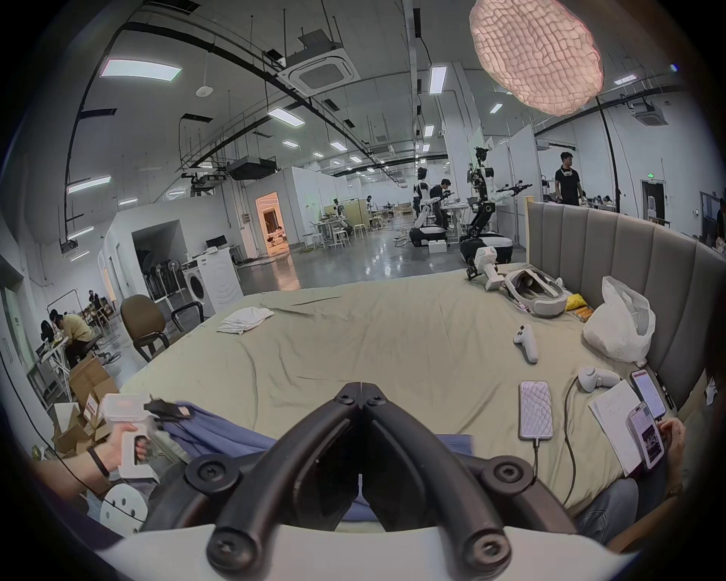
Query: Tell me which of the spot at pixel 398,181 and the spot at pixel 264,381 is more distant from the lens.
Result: the spot at pixel 398,181
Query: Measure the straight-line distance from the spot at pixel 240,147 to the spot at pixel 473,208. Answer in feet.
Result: 26 feet
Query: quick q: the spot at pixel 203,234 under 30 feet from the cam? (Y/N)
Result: Y
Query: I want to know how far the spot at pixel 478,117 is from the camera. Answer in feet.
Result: 14 feet
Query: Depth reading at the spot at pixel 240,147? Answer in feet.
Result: 19 feet
